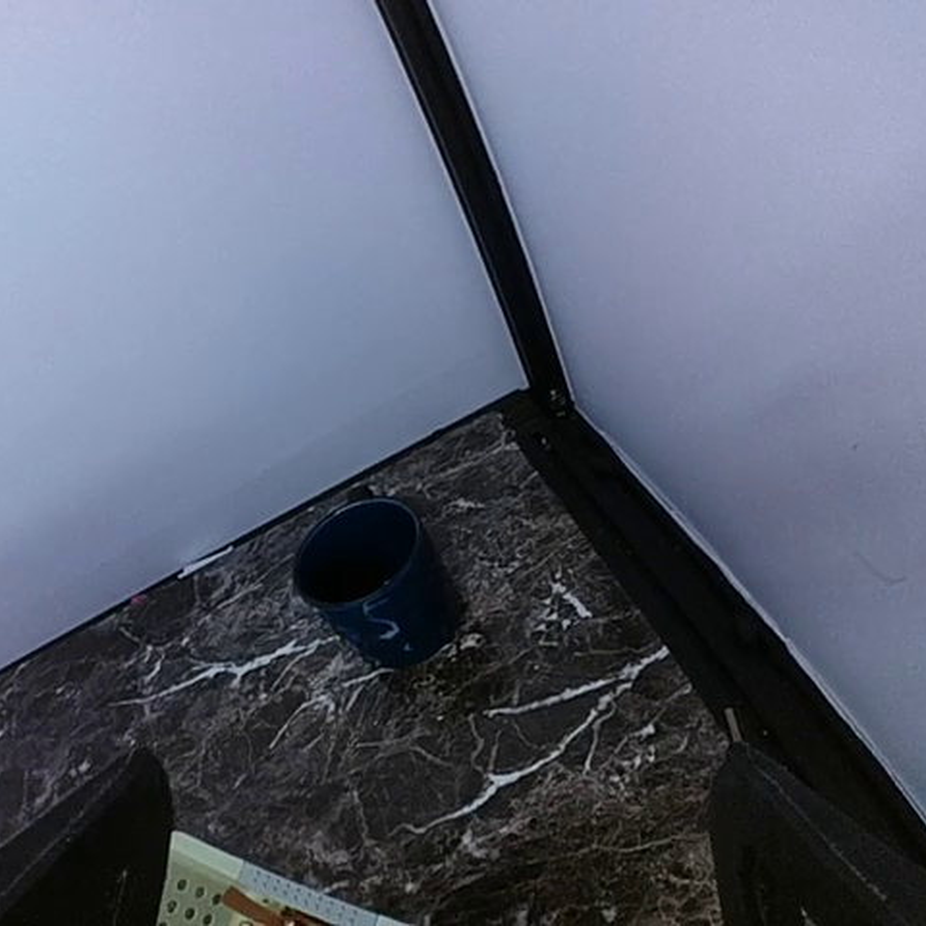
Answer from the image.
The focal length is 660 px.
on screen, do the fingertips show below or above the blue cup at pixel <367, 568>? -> below
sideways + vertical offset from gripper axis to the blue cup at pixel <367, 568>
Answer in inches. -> left by 2.0 inches, down by 6.8 inches
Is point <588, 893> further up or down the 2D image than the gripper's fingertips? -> down
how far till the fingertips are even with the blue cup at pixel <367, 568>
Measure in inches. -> 12.4 inches
